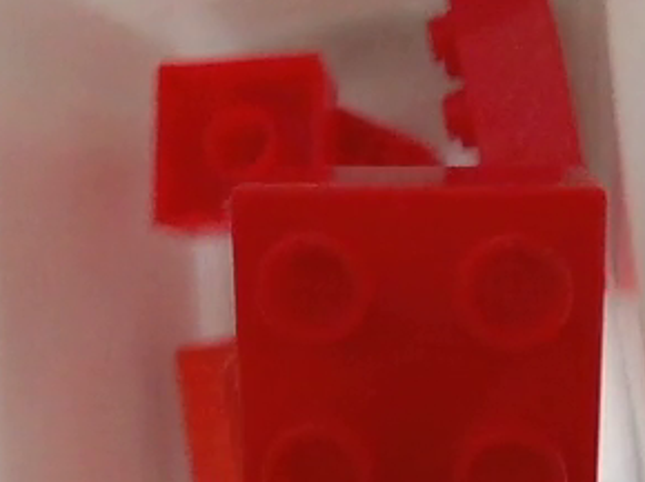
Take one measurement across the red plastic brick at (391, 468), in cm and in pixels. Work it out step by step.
True span ≈ 3.2 cm
Edge pixels: (243, 468), (594, 468)
Span in the image = 594 - 243 = 351 px
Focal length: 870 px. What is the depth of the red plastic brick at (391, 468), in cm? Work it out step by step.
Distance = focal length · true span / span in the image = 870 · 3.2 / 351 = 7.9 cm
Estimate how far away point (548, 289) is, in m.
0.07
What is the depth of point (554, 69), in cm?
16.2
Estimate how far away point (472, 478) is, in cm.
7.8
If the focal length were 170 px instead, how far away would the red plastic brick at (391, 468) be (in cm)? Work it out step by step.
Distance = focal length · true span / span in the image = 170 · 3.2 / 351 = 1.5 cm
